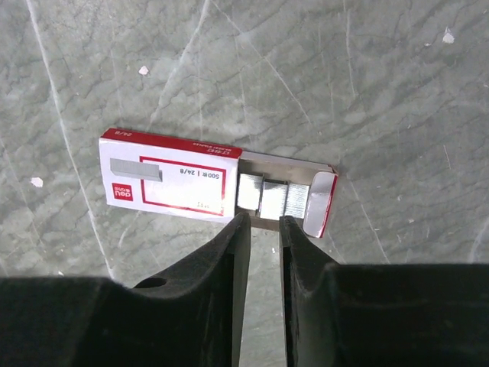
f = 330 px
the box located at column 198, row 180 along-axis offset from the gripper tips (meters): 0.02
